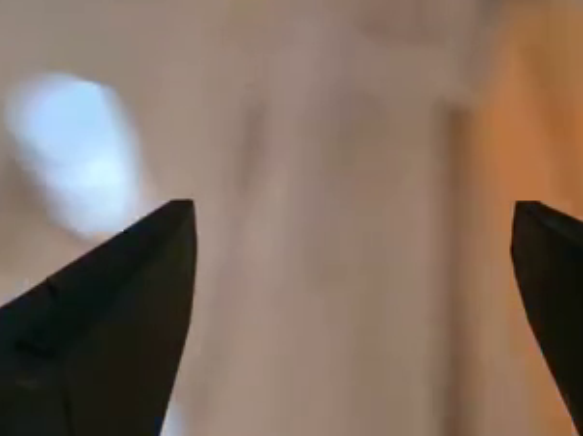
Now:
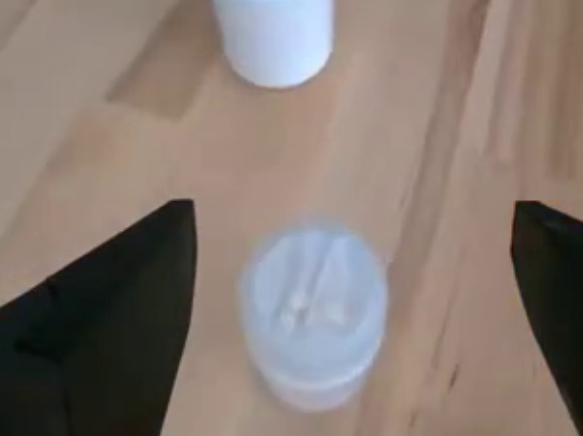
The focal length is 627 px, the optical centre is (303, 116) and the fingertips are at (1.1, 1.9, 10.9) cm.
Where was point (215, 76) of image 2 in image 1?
[38, 233]
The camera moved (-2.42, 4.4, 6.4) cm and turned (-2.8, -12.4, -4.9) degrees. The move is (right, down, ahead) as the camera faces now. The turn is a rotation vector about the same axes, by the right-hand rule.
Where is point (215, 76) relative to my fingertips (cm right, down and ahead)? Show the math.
Match in image 1: (38, 233)
Lens distortion: small
With the camera's turn undone = (38, 233) rotated by (2.8, 12.4, 4.9) degrees = (181, 179)
Parallax in y = 179 − 76 = 103 px
Pixels from centre = 179 − 116 = 63 px
Depth = (focal length × move down − pixels from centre × move ahead) / parallax = (627 × 4.4 − 63 × 6.4) / 103 = (2758.8 − 403.2) / 103 = 2355.6 / 103 = 22.9 cm
Right of the camera = (x − centre x) × depth / focal length = (215 − 303) × 22.9 / 627 = -3.2 cm
Down from the camera = (y − centre y) × depth / focal length = (76 − 116) × 22.9 / 627 = -1.5 cm
Offset = (right, down, depth) − fingertips = (-3.2, -1.5, 22.9) − (1.1, 1.9, 10.9) = (-4.3, -3.4, 12.0) cm
Between the fingers? no
